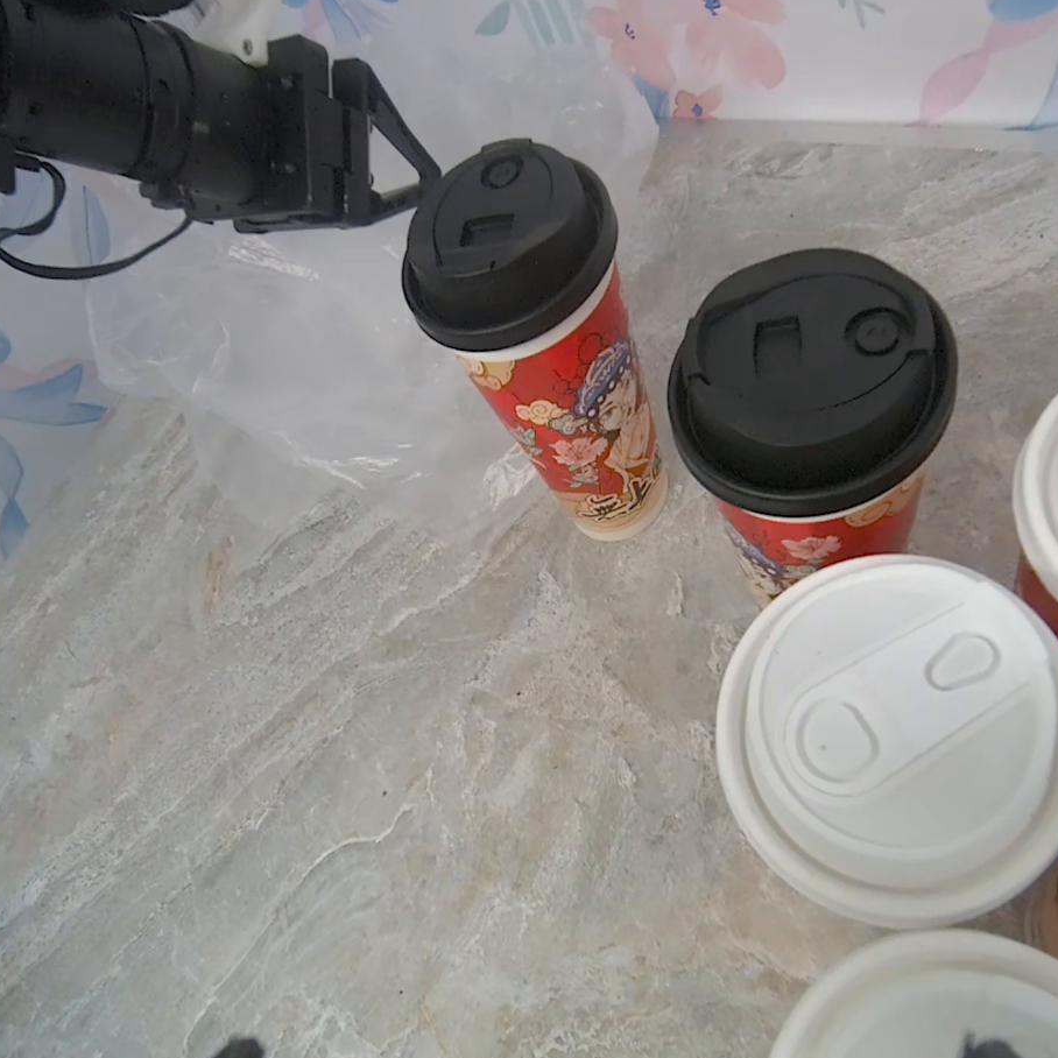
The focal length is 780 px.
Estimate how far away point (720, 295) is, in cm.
25.4
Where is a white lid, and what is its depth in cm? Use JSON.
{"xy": [900, 703], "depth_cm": 18.9}
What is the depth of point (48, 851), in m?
0.476
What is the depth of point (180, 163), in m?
0.328
